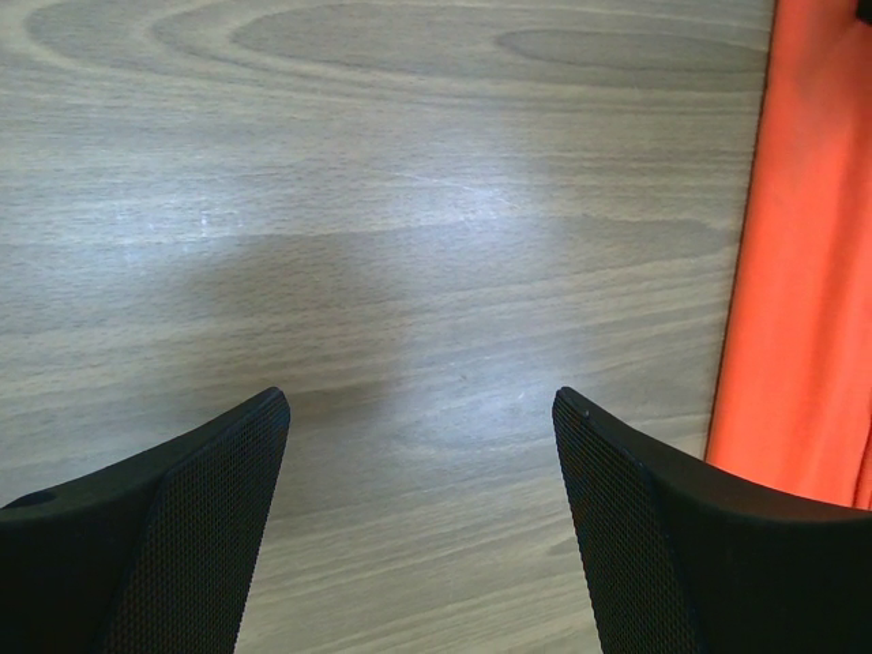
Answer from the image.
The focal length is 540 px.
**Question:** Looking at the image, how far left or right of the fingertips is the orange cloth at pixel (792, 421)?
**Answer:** To line the gripper up with the orange cloth, it needs to move 0.19m to the right.

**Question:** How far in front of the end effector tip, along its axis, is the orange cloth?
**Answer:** Projected onto the approach axis, the distance from the fingertips to the orange cloth comes to 0.06m.

